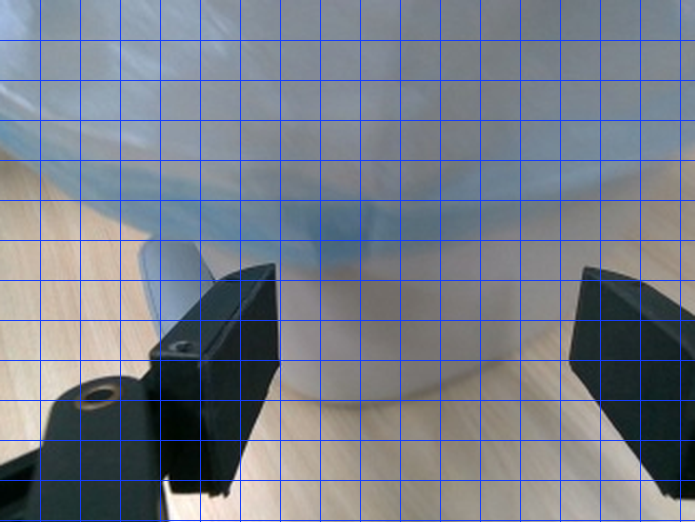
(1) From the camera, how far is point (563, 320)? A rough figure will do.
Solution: 223 mm
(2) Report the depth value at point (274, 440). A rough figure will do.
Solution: 193 mm
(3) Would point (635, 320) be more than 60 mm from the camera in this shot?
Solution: Yes
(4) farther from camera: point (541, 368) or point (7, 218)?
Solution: Point (7, 218)
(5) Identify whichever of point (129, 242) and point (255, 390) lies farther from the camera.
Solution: Point (129, 242)
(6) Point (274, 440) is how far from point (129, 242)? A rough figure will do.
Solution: 141 mm
